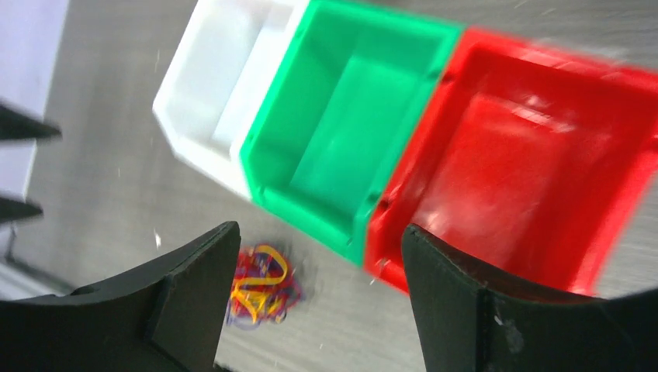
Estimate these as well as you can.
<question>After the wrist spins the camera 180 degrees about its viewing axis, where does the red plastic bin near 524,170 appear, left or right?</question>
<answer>left</answer>
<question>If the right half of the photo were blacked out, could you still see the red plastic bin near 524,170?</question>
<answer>no</answer>
